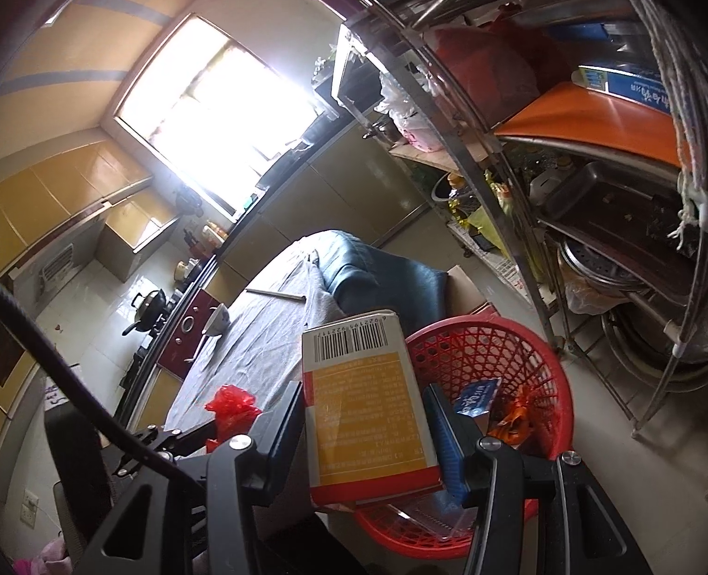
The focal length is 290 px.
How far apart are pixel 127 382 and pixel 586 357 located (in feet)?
5.853

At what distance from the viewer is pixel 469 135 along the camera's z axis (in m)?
0.500

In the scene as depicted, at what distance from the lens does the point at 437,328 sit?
11.97 inches

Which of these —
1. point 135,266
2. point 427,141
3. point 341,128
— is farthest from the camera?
point 135,266

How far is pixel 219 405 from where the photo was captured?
192mm

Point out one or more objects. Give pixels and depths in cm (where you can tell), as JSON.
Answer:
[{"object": "medicine box", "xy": [370, 404], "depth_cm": 10.0}, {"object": "red mesh basket", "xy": [532, 357]}, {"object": "stove", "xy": [187, 333], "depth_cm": 119.7}]

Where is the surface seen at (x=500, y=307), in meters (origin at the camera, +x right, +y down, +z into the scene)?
(0.505, 0.061, 0.892)

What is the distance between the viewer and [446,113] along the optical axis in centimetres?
47.3

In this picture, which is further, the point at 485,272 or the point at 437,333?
the point at 485,272

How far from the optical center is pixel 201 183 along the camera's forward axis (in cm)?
210.2

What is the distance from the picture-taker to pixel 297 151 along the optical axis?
165.5 cm

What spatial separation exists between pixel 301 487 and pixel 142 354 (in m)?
1.314

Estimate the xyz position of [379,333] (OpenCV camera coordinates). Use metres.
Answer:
(0.011, 0.020, 0.122)

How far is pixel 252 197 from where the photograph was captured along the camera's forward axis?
2.185 meters

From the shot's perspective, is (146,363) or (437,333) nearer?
(437,333)

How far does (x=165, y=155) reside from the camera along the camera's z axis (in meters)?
1.892

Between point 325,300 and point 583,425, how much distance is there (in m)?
0.649

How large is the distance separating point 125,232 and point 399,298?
1.953 m
